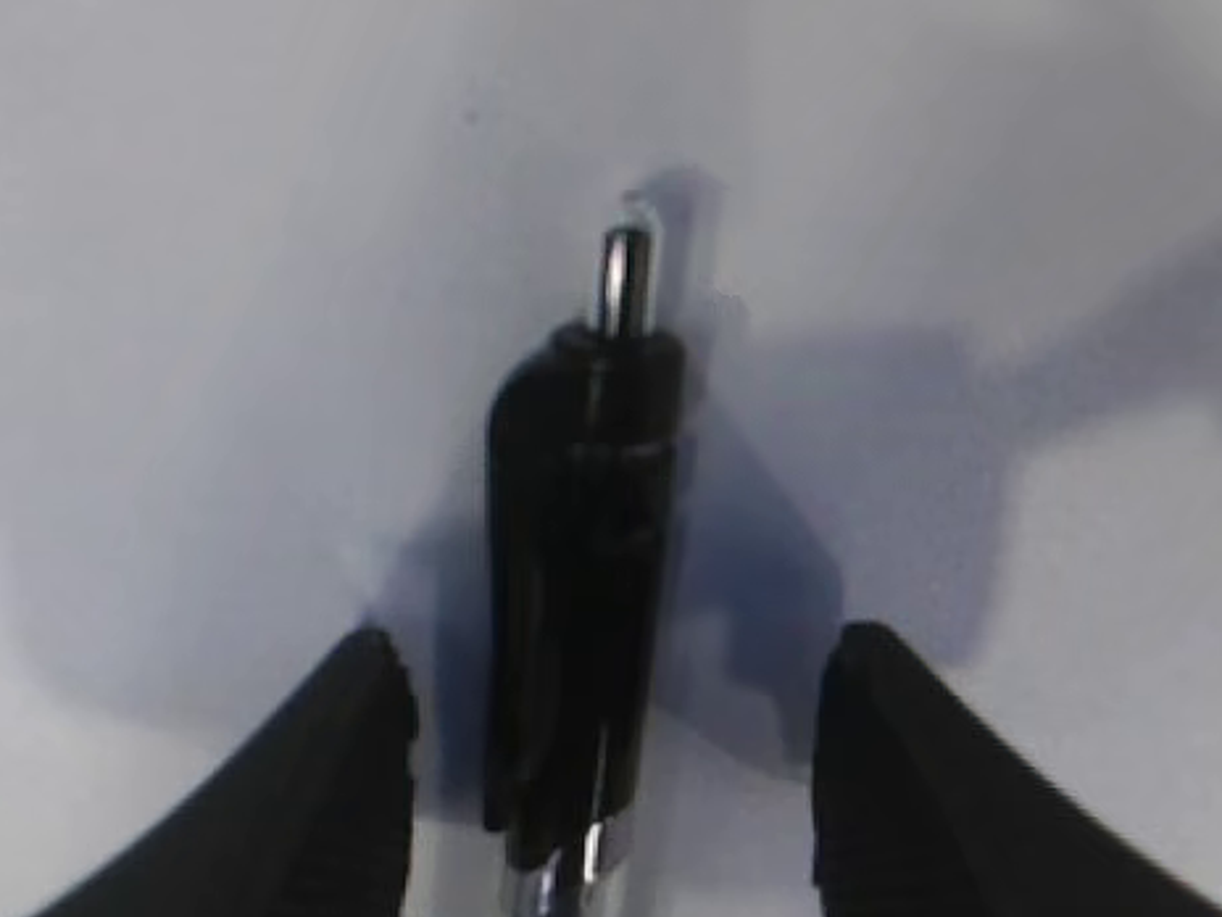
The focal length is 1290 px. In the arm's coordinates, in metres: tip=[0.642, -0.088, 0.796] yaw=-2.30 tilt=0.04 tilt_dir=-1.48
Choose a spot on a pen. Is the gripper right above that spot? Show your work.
Pen: at (580, 444)
Going straight down, the gripper lands at: (606, 664)
Gap right in the image ≈ -0.003 m
Gap up in the image ≈ 0.026 m
Image right, in the arm's axes = (cos(yaw), sin(yaw)) = (cos(-2.30), sin(-2.30)) = (-0.666, -0.746)
Image up, in the arm's axes = (-sin(yaw), cos(yaw)) = (0.746, -0.666)
Move = gap right × image right + gap up × image up = -0.003 × (-0.666, -0.746) + 0.026 × (0.746, -0.666) = (0.021, -0.015) m
New position = tip + move = (0.642, -0.088) + (0.021, -0.015) = (0.663, -0.103) m
Length of the move = √(0.021² + (-0.015)²) = 0.026 m
Lined up (within 0.02 m)? 0.026 ≥ 0.02, so no
